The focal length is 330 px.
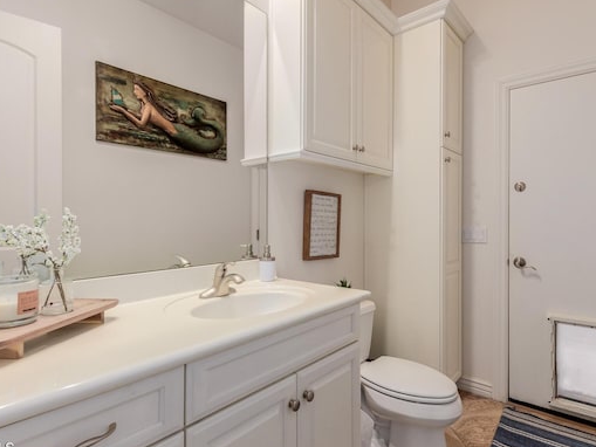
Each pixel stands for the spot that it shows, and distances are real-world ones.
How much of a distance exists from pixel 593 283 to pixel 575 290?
93 millimetres

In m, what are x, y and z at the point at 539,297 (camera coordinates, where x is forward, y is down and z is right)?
(2.05, 0.46, 1.50)

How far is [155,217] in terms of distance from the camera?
1.29 metres

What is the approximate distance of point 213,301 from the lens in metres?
1.28

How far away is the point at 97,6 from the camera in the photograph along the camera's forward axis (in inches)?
45.1

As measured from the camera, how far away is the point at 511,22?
2.14 meters

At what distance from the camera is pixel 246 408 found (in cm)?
88

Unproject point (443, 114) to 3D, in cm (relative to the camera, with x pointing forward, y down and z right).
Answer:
(198, -66, 87)

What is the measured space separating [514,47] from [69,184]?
2.58 metres

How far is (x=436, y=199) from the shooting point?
199cm

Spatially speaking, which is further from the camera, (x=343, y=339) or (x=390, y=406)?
(x=390, y=406)

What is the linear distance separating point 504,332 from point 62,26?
2.70 m

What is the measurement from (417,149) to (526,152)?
694 mm

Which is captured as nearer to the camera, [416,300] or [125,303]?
[125,303]

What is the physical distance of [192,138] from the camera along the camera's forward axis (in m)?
1.42

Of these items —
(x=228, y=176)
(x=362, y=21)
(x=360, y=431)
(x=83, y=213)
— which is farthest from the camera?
(x=362, y=21)

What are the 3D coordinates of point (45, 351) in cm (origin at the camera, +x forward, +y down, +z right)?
(75, 28, -55)

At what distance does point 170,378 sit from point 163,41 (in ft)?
4.02

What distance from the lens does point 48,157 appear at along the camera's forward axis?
103 cm

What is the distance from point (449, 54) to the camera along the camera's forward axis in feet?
6.82

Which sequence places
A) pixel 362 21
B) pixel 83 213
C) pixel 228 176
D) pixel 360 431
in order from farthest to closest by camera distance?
1. pixel 362 21
2. pixel 228 176
3. pixel 360 431
4. pixel 83 213

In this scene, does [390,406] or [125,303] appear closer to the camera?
[125,303]

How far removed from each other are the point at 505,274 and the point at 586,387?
730 millimetres
